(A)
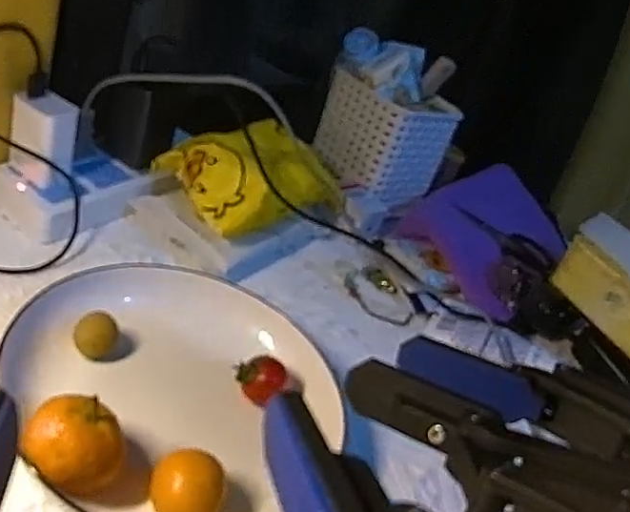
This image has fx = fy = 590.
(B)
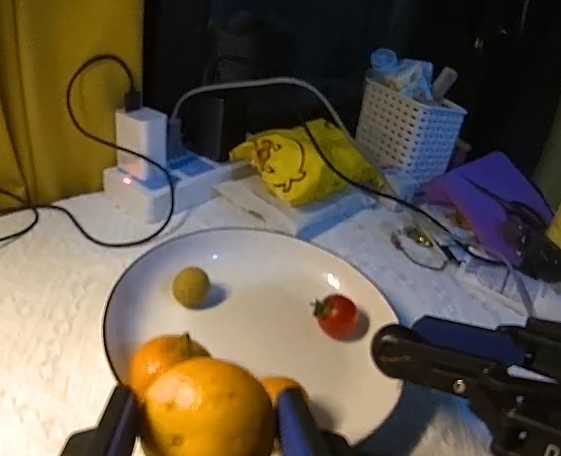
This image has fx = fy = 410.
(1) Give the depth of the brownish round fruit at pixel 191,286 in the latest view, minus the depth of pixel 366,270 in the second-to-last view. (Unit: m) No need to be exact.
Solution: -0.22
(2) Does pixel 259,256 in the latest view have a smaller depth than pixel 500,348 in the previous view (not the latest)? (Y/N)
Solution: Y
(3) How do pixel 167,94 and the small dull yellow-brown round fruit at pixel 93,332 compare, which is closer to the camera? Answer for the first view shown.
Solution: small dull yellow-brown round fruit at pixel 93,332
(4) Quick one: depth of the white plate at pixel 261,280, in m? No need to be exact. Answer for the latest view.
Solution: 0.29
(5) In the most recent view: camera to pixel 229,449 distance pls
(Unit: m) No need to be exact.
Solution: 0.10
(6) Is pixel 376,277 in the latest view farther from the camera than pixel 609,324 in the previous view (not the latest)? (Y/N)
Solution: N
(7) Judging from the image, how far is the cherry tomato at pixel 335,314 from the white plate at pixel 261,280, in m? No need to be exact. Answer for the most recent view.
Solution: 0.06
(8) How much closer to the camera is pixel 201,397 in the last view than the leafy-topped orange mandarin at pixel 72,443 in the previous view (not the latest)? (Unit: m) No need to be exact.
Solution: 0.11
